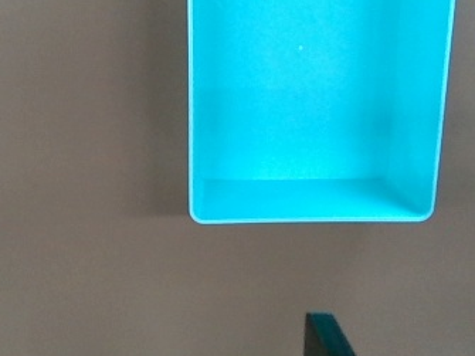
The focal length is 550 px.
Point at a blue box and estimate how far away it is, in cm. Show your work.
Position in the image: (444, 37)
Edge pixels: (189, 48), (450, 48)
Span in the image = 450 - 189 = 261 px
Real span ≈ 25.9 cm
Distance from the camera = focal length * real span / span in the image = 550 * 25.9 / 261 = 54.6 cm
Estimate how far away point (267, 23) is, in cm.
59.5
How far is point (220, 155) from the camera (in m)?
0.628
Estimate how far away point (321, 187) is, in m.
0.612
